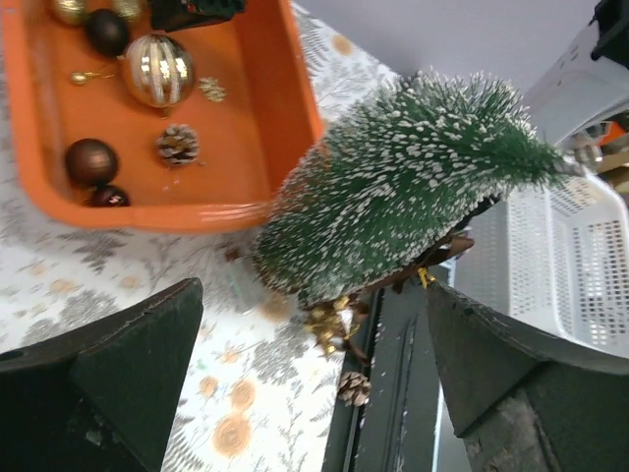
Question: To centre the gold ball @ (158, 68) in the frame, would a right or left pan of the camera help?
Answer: left

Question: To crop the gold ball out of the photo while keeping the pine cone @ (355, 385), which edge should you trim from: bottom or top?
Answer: top

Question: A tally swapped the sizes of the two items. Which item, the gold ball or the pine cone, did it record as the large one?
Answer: the pine cone

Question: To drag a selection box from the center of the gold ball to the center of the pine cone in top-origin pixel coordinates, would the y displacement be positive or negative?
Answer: positive

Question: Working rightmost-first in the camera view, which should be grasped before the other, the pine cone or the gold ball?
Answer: the pine cone

